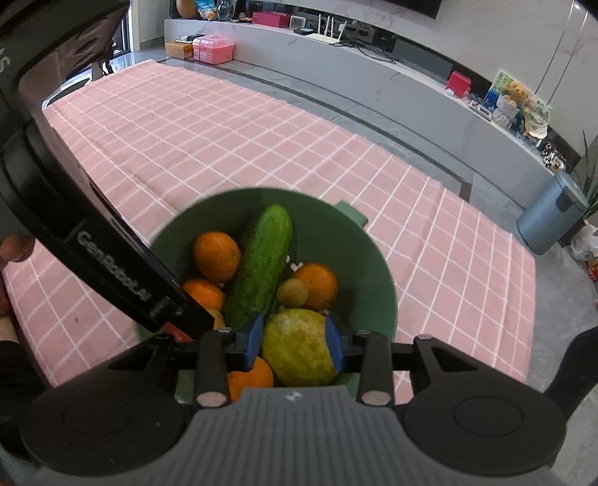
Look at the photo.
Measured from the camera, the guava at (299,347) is seven inches away.
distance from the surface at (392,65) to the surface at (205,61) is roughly fifty-two inches
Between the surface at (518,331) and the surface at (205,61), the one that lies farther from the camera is the surface at (205,61).
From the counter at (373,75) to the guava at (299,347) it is sixty-three inches.
